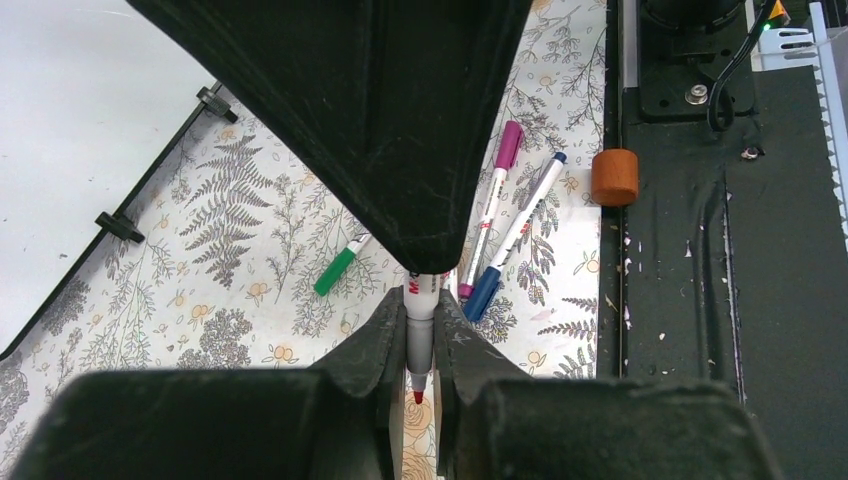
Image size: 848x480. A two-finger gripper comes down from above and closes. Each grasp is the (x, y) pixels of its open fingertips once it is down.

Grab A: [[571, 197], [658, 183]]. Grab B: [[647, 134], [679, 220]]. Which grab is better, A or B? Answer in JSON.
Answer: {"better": "A", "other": "misses"}

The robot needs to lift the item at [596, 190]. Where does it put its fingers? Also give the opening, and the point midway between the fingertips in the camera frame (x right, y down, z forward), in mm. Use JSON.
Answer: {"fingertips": [[575, 185], [652, 181]], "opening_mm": 50, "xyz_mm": [130, -43, 297]}

